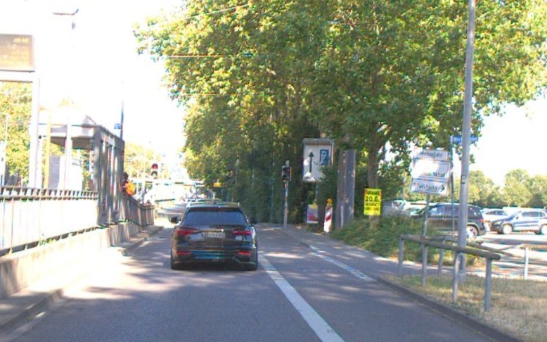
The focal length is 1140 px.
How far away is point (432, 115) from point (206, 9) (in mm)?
17994

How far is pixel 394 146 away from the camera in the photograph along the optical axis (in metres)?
45.4

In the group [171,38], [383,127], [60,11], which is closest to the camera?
[60,11]

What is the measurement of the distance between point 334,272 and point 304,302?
709 cm

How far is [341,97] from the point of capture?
133ft

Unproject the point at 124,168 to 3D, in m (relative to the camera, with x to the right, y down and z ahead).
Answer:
(-4.93, -0.08, 37.36)

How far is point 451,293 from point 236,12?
110 feet

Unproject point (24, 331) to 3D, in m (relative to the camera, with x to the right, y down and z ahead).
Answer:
(-2.80, 1.72, 12.64)

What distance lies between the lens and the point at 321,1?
38.8 m

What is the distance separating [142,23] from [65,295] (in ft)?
135

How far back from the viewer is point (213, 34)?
54.4m

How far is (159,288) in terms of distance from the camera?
60.5 feet

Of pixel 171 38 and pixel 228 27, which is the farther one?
pixel 171 38

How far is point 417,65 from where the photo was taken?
3816 cm

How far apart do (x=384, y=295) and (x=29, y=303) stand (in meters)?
6.05

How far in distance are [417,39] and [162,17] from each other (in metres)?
22.8

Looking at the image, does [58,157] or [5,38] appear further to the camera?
[58,157]

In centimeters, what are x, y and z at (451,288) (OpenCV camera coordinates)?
(282, 179, 1820)

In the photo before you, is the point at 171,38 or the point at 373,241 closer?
the point at 373,241

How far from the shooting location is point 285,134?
65376 mm

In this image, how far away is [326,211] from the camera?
5151 cm

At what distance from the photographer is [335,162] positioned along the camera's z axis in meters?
54.1

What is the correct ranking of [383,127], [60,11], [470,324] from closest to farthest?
[470,324]
[60,11]
[383,127]
